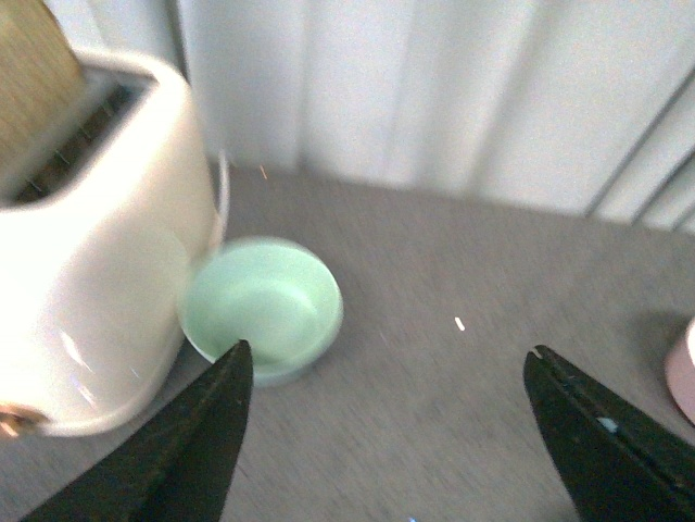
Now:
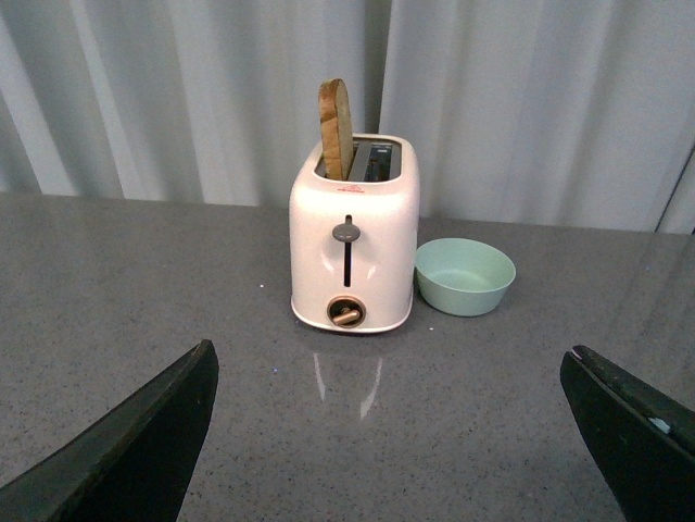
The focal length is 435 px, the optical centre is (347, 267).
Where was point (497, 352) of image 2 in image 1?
[279, 463]
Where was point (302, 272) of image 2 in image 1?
out of view
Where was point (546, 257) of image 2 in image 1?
[425, 258]
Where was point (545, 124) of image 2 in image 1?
[454, 55]
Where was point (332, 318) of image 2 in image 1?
out of view
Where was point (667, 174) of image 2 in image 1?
[615, 151]
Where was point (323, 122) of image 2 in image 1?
out of view
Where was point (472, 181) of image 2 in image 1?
[345, 126]
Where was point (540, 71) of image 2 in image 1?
out of view
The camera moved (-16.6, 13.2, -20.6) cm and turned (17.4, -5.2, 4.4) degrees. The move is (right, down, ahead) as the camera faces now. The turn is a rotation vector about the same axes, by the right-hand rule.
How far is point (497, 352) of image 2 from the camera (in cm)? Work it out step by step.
Same point in image 1: (279, 463)
Lens distortion: small
Corrected for the turn = (279, 463) rotated by (-17.4, 5.2, -4.4) degrees = (333, 655)
Shift in y = 655 - 352 = 303 px
Pixels from centre = 655 - 267 = 388 px
Depth = (focal length * move down - pixels from centre * move ahead) / shift = (435 * 13.2 - 388 * (-20.6)) / 303 = (5742 - (-7992.8)) / 303 = 13734.8 / 303 = 45.3 cm
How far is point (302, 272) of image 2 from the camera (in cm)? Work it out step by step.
Same point in image 1: out of view, so can't triangulate
Depth by eye ≈ 43.1 cm
